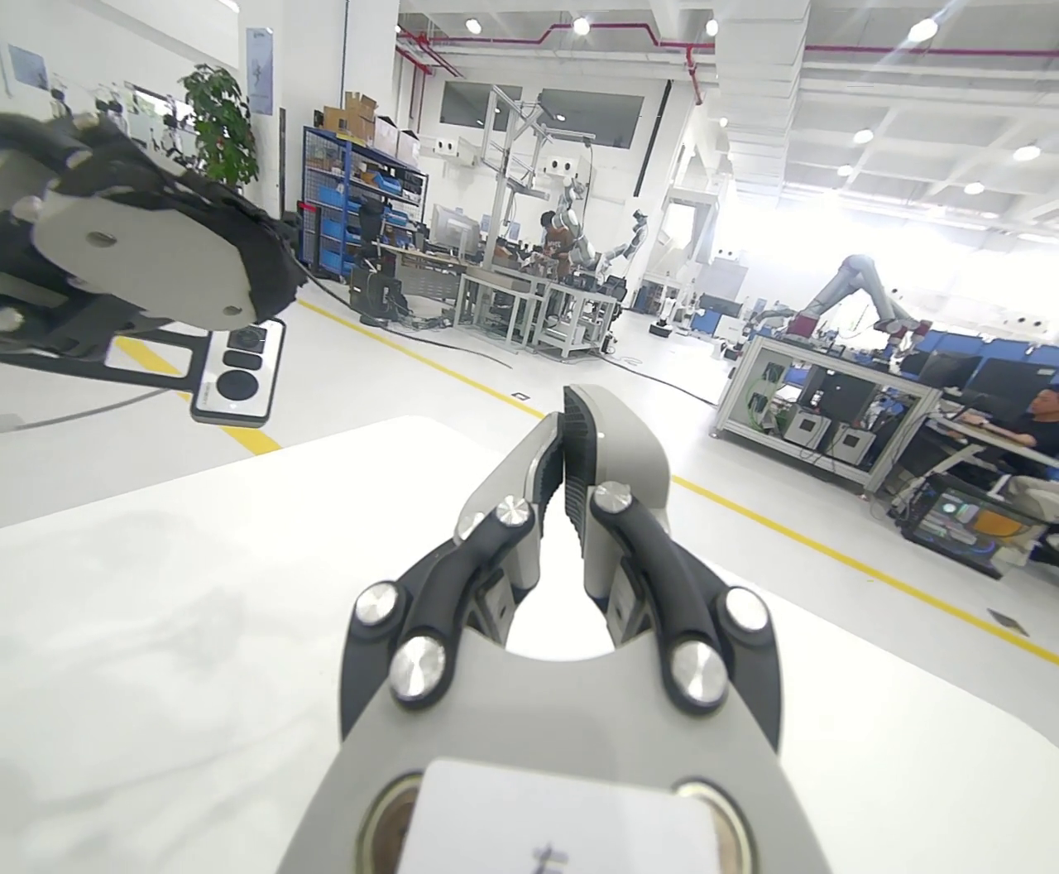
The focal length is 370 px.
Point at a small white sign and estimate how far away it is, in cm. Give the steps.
Location: (480, 818)
Edge pixels: (413, 816), (711, 816)
Apparent size = 711 - 413 = 298 px
Actual size ~ 3.4 cm
Depth = focal length * actual size / apparent size = 370 * 3.4 / 298 = 4.2 cm
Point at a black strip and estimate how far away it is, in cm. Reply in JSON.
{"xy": [667, 80], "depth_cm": 545.7}
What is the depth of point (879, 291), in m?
2.894
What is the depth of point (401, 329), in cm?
363.3
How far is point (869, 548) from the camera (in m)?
2.169
